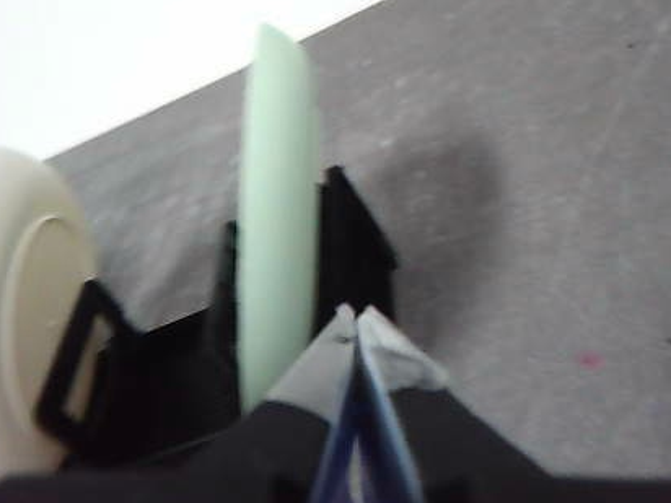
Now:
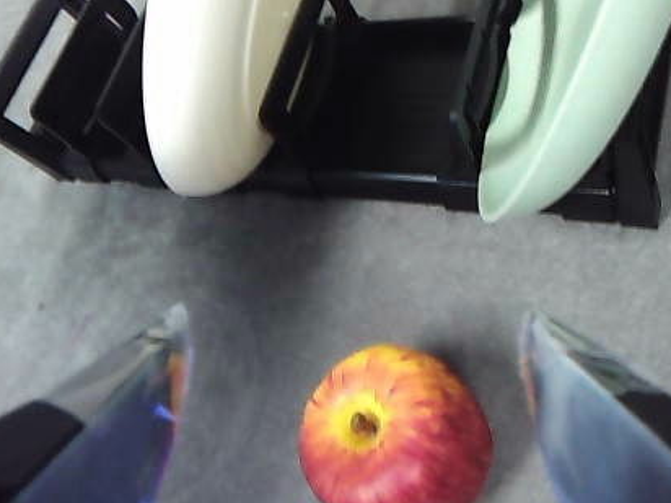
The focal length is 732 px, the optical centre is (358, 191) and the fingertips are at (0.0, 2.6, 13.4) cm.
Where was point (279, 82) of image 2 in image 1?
[55, 382]
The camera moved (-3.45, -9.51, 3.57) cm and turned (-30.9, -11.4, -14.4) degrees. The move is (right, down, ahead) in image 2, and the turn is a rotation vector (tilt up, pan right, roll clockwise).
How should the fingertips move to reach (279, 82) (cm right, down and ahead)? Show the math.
Match in image 1: (55, 382)
Lens distortion: small
With the camera's turn undone = (55, 382) rotated by (30.9, 11.4, 14.4) degrees = (223, -82)
Shift in y = -82 - 82 = -164 px
Pixels from centre = -82 - 191 = -273 px
Depth = (focal length * move down - pixels from centre * move ahead) / shift = (732 * (-9.51) - (-273) * 3.57) / (-164) = (-6961.32 - (-974.61)) / (-164) = -5986.71 / (-164) = 36.5 cm
Right of the camera = (x - centre x) * depth / focal length = (279 - 358) * 36.5 / 732 = -3.9 cm
Down from the camera = (y - centre y) * depth / focal length = (82 - 191) * 36.5 / 732 = -5.4 cm
Offset = (right, down, depth) - fingertips = (-3.9, -5.4, 36.5) - (0.0, 2.6, 13.4) = (-3.9, -8.0, 23.1) cm
Would the fingertips close on that exact spot? no
